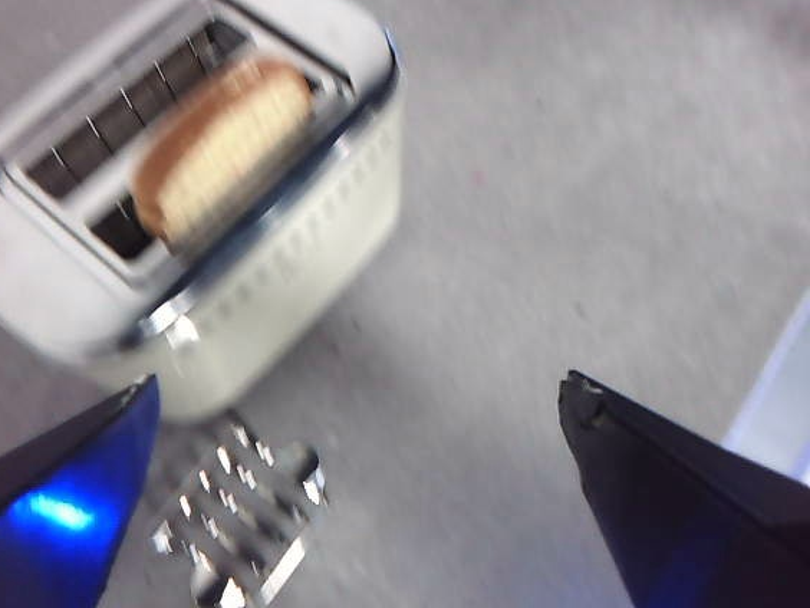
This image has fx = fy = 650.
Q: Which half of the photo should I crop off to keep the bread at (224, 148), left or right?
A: right
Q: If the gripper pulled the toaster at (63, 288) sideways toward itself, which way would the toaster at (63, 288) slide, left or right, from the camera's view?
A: right
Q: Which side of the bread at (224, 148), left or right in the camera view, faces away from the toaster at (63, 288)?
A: right
